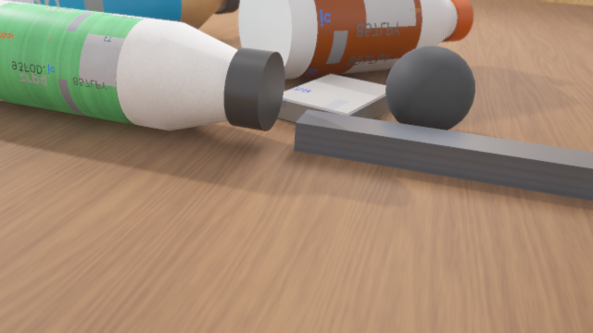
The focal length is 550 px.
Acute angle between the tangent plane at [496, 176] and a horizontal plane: 90 deg
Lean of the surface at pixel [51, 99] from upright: 32 deg
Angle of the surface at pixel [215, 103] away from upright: 13 deg
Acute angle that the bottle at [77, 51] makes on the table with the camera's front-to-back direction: 74 deg
